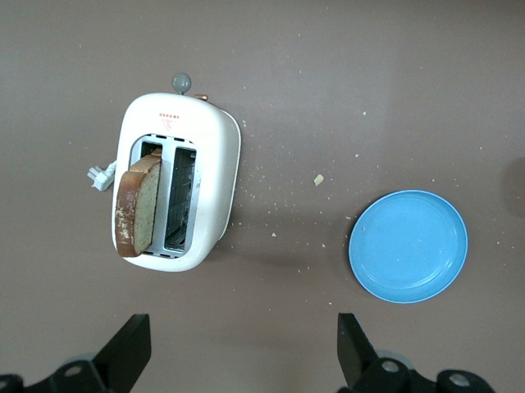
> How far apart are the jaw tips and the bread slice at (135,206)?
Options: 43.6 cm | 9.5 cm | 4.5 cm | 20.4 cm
20.4 cm
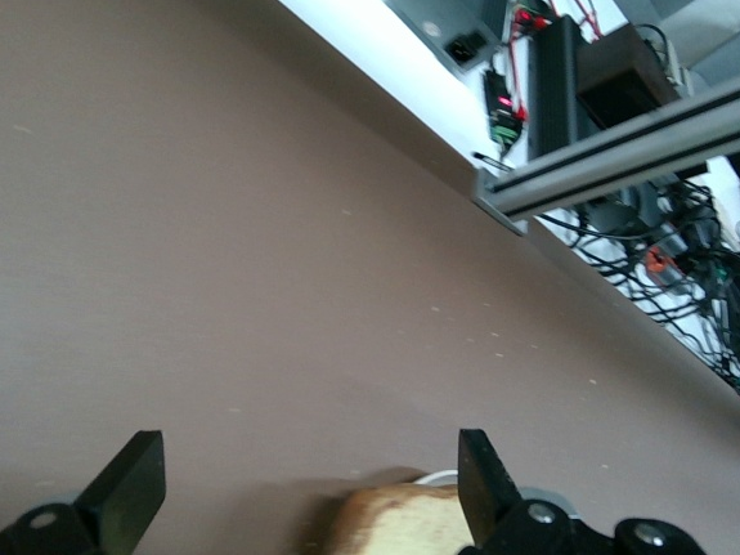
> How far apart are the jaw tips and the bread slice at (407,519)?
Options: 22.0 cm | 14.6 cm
14.6 cm
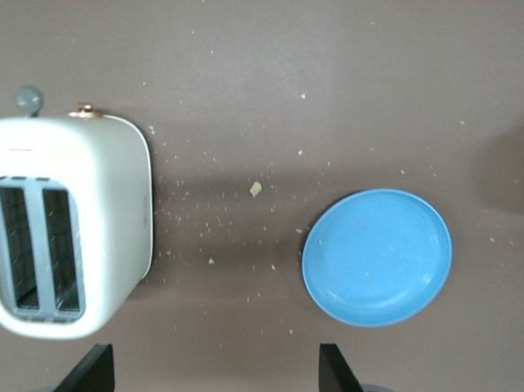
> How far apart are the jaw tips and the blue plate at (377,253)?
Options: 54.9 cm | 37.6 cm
37.6 cm
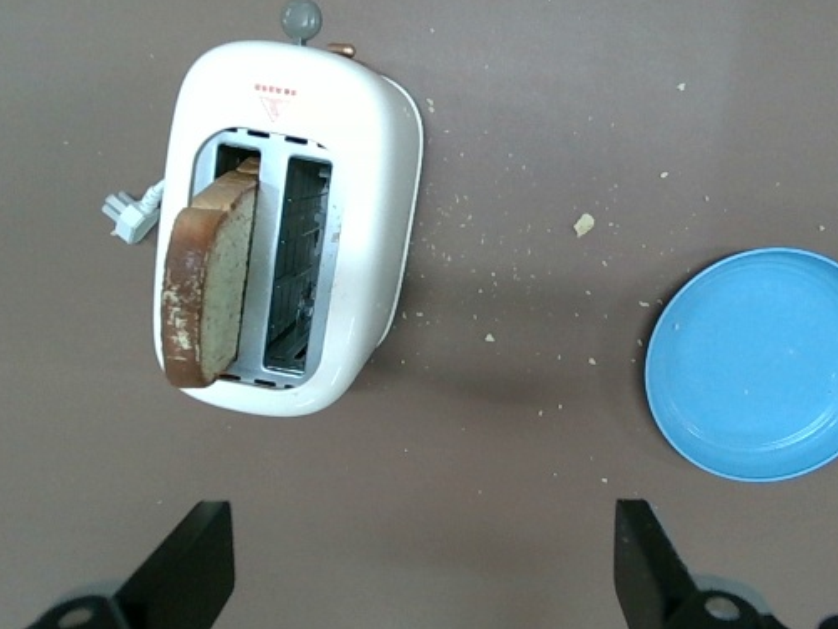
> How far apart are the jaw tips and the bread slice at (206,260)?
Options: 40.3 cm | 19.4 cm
19.4 cm
